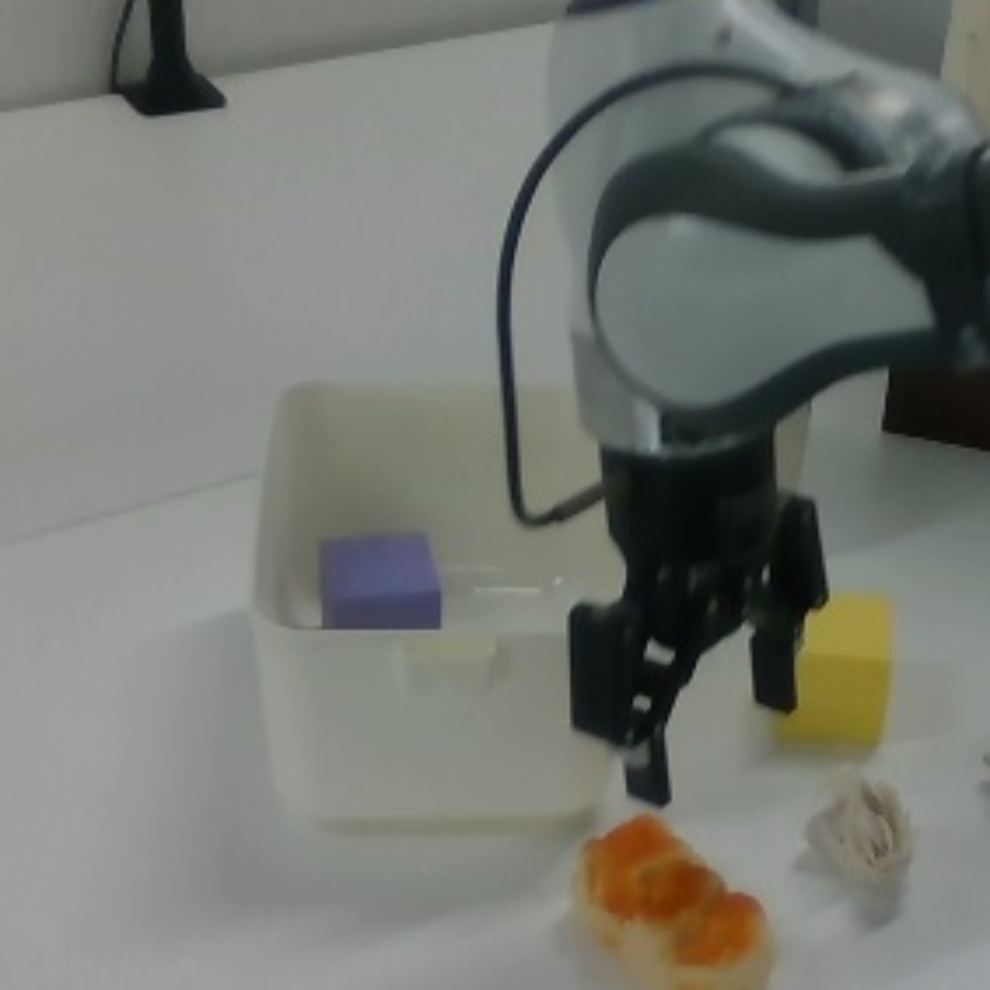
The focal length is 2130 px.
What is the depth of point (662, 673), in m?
0.907
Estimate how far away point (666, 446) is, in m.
0.852
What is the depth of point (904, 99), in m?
0.771
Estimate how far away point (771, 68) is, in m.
0.780
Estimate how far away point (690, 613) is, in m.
0.908
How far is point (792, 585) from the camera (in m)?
0.988
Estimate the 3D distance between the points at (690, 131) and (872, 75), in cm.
7.1
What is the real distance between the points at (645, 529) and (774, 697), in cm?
14.9
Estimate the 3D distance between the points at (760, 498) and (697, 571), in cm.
4.7
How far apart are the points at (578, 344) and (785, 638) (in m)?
0.195
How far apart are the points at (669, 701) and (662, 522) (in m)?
0.084
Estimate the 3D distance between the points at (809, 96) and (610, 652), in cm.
24.8
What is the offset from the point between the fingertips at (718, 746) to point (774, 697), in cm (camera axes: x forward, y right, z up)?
2.7, 2.6, 2.0
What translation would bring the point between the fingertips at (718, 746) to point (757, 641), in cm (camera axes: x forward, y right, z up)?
1.9, 1.7, 4.7
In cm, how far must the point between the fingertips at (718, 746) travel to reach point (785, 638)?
5.8
